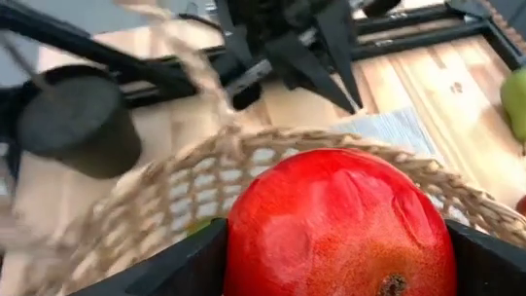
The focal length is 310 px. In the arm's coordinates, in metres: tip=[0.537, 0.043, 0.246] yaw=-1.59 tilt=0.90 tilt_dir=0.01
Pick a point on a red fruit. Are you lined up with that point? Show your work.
Red fruit: pixel (339, 247)
Going straight down, the gripper lands at: (339, 230)
Gap right in the image ≈ -0.002 m
Gap up in the image ≈ -0.014 m
Image right, in the arm's axes = (cos(yaw), sin(yaw)) = (cos(-1.59), sin(-1.59)) = (-0.019, -1.000)
Image up, in the arm's axes = (-sin(yaw), cos(yaw)) = (1.000, -0.019)
Move = gap right × image right + gap up × image up = -0.002 × (-0.019, -1.000) + (-0.014) × (1.000, -0.019) = (-0.014, 0.002) m
Goal = tip + move = (0.537, 0.043) + (-0.014, 0.002) = (0.523, 0.045) m
Length of the move = √((-0.014)² + 0.002²) = 0.014 m
Lined up (within 0.02 m)? 0.014 < 0.02, so yes
